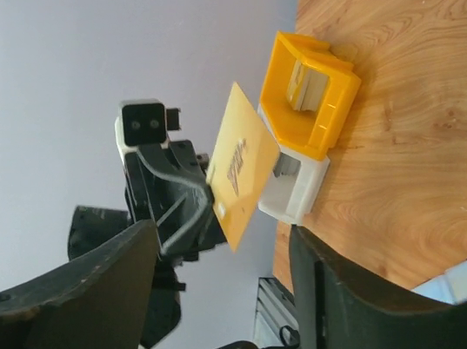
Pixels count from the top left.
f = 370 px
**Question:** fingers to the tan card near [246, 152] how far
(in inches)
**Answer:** 2.3

